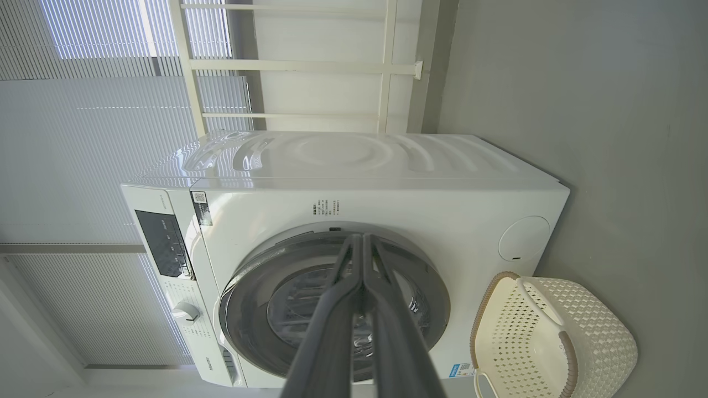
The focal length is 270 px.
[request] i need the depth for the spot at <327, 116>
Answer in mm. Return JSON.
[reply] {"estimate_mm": 1065}
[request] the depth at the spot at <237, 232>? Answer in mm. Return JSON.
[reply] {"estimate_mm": 434}
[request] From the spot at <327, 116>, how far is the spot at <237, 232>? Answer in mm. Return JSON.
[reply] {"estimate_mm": 739}
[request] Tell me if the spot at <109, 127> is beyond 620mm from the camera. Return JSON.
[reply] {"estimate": true}
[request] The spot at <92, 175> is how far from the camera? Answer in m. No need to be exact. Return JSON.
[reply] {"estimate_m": 1.00}
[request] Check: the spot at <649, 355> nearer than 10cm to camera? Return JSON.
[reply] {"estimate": false}
